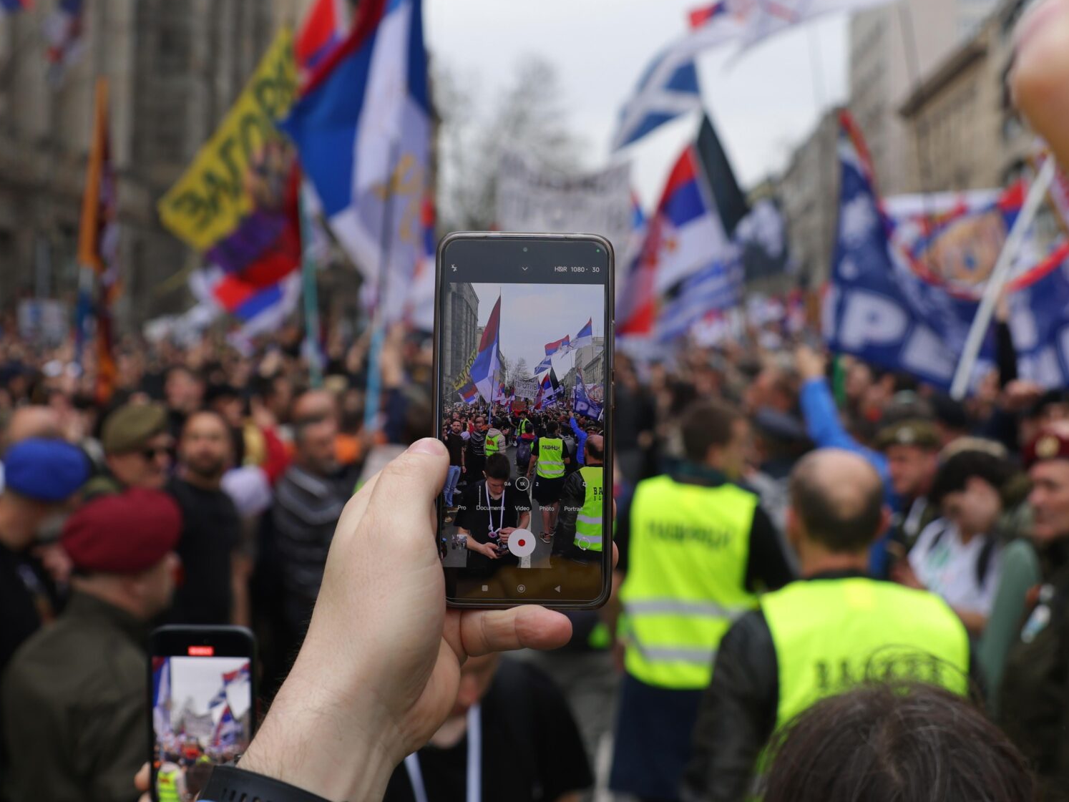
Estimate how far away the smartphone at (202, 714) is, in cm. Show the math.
Opposite edges: (187, 625), (187, 801)
True span parallel to the image plane ≈ 25.9 cm
Span in pixels = 801 − 625 = 176 px
Focal length ≈ 1260 px
Depth = focal length × true span / span in pixels = 1260 × 25.9 / 176 = 185.4 cm
